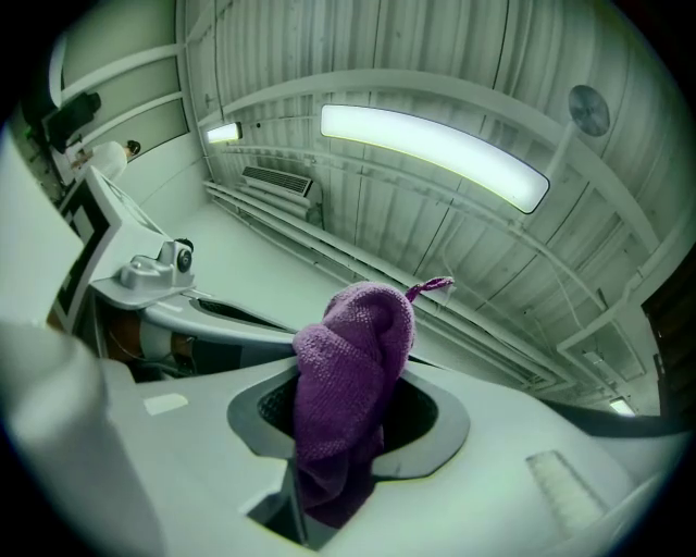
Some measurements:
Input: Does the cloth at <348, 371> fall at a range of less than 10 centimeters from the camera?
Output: yes
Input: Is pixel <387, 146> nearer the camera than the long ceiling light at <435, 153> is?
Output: no
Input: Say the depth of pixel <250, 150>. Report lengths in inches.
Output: It's roughly 70.1 inches from the lens.
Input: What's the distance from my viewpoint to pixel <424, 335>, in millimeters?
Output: Somewhere near 1459 millimeters.
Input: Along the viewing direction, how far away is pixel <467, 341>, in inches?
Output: The camera is 48.4 inches from pixel <467, 341>.
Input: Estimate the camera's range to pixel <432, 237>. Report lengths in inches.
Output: Depth: 49.1 inches.
